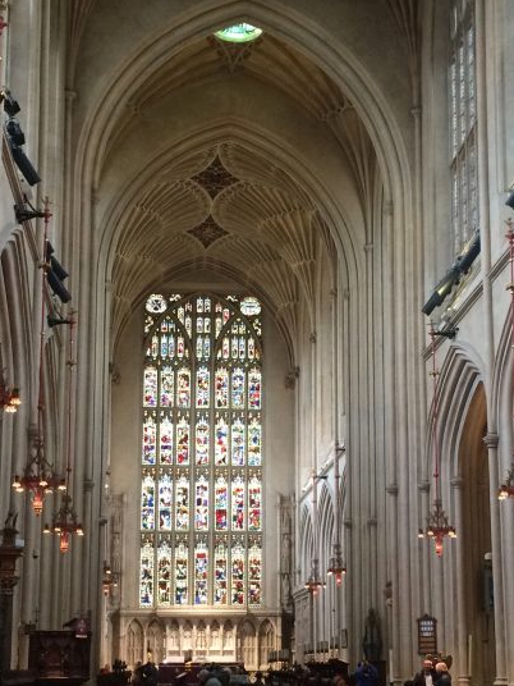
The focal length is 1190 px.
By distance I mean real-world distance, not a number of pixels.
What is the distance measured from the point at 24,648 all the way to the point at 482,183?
11089 millimetres

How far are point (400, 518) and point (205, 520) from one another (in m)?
20.0

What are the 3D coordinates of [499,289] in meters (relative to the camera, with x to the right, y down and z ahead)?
(4.11, -0.89, 20.22)

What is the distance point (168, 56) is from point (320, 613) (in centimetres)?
1883

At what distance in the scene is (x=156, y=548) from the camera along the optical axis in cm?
4492

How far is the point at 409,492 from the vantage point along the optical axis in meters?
26.0

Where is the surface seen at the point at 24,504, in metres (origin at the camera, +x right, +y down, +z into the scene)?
(-3.96, 2.76, 20.21)

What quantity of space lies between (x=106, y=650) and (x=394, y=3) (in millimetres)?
24409

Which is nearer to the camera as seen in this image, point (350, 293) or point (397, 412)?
point (397, 412)

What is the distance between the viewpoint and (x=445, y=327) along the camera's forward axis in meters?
23.2

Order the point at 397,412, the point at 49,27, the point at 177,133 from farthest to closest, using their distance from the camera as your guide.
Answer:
1. the point at 177,133
2. the point at 397,412
3. the point at 49,27

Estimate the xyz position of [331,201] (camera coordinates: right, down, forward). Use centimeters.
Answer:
(202, -377, 3241)

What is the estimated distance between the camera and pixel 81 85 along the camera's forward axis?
26.8 meters

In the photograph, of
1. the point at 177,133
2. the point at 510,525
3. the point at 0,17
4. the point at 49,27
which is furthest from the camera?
the point at 177,133

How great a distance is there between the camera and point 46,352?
22.2m

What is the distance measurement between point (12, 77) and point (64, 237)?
721 cm

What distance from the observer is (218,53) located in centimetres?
3234

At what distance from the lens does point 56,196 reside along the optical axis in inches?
964

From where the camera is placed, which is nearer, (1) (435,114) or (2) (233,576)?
(1) (435,114)

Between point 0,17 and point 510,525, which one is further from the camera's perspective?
point 510,525

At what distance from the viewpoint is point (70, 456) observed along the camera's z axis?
26735 mm

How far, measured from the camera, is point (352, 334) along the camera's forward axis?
3248 cm

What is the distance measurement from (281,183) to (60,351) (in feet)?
41.5
